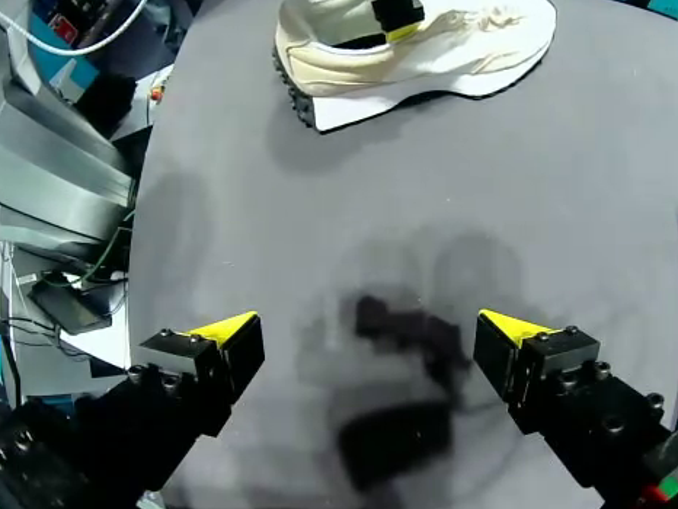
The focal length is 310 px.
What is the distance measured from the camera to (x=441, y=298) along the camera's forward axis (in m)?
0.228

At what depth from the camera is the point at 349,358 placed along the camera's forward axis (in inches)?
9.39

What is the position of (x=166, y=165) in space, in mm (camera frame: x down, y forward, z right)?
(-99, 322, -213)

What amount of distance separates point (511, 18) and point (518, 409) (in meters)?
0.278

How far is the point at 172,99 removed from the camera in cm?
34.3

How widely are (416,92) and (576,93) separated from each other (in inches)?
6.96

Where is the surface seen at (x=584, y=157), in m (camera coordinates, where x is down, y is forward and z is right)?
(-0.081, 0.206, 0.225)

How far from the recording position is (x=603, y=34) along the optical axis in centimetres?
20.3

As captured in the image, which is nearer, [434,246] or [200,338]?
[200,338]

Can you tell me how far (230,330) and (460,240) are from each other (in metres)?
0.188

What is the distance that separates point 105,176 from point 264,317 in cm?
57.2

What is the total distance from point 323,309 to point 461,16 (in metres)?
0.257

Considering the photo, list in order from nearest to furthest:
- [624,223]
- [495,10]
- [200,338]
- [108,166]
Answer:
[200,338] < [495,10] < [624,223] < [108,166]

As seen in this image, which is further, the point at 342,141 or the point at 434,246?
the point at 342,141

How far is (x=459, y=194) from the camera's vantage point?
0.770 ft

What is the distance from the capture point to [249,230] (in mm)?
277

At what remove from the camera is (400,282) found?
23.7cm

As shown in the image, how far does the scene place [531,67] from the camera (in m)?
0.228

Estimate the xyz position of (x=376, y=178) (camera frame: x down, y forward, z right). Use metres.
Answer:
(-0.065, 0.254, 0.031)

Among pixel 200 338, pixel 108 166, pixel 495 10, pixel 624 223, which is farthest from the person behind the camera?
pixel 108 166

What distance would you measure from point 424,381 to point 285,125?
0.265 metres

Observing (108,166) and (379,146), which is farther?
(108,166)

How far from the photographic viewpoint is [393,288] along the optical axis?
238 millimetres
